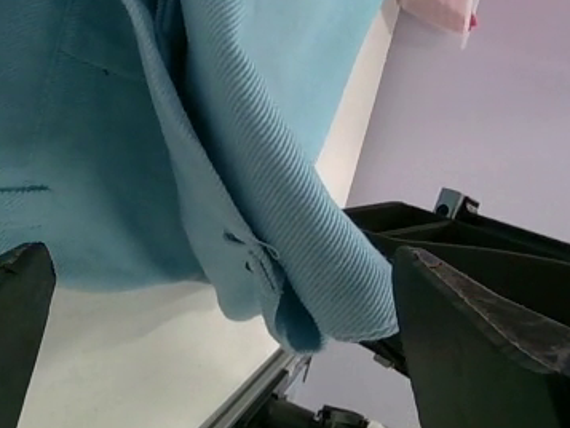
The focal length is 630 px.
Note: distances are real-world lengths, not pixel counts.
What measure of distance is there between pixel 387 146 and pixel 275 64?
711mm

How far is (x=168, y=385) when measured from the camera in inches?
16.68

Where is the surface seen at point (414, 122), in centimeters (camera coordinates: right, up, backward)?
(20.0, 14.4, -98.7)

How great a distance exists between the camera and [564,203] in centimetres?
95.1

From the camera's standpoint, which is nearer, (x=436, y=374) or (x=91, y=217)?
(x=436, y=374)

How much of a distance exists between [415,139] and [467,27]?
0.793 feet

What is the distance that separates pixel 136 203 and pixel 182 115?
0.391ft

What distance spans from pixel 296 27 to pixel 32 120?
156 mm

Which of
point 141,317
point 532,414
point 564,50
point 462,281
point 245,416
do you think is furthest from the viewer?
point 564,50

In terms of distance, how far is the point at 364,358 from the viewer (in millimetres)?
1049

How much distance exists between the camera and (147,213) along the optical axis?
0.28 metres

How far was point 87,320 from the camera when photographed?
0.931ft

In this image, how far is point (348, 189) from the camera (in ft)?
3.18

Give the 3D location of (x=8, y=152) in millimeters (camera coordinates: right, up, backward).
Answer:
(-88, 19, -192)

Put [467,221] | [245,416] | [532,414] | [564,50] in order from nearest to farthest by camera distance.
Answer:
1. [532,414]
2. [467,221]
3. [245,416]
4. [564,50]

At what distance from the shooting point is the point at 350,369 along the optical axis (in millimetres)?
1057

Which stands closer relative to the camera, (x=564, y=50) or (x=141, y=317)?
(x=141, y=317)

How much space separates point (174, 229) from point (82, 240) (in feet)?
0.22

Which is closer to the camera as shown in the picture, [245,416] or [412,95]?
[245,416]

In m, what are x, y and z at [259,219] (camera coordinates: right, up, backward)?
(-0.007, -0.001, -0.166)

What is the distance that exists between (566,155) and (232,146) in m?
0.90

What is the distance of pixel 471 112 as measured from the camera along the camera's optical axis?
97.0 centimetres

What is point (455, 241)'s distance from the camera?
0.25 m
